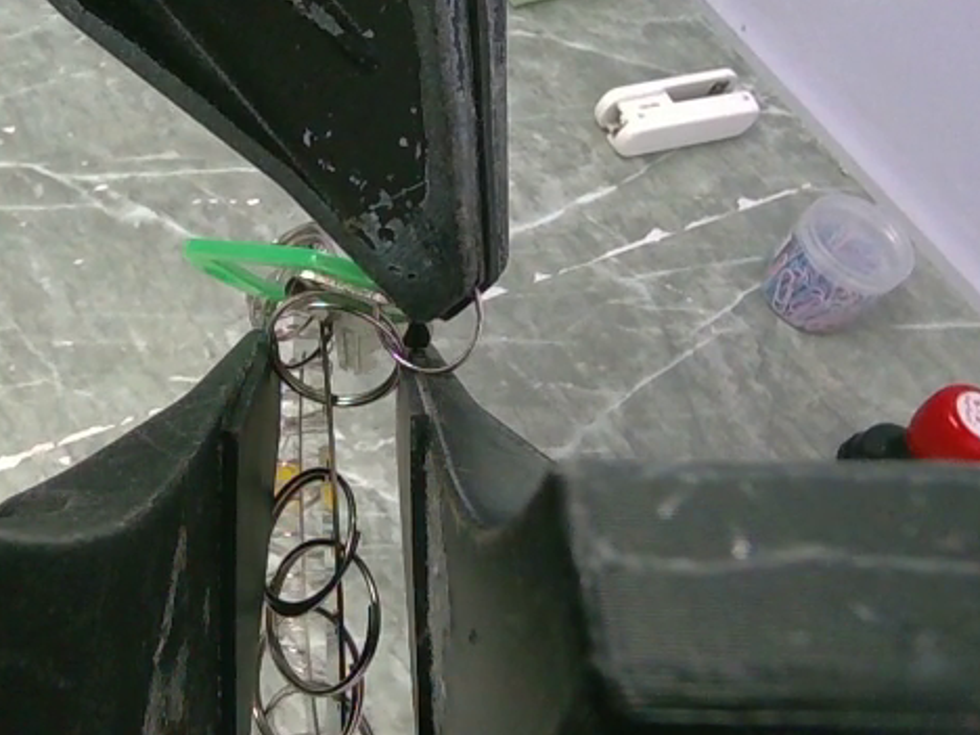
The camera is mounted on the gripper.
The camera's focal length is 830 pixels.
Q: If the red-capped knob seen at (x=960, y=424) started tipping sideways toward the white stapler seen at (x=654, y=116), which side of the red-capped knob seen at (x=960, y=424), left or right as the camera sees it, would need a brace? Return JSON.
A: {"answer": "left"}
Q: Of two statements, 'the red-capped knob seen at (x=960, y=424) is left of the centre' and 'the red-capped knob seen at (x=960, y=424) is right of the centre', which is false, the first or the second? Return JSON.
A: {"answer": "the first"}
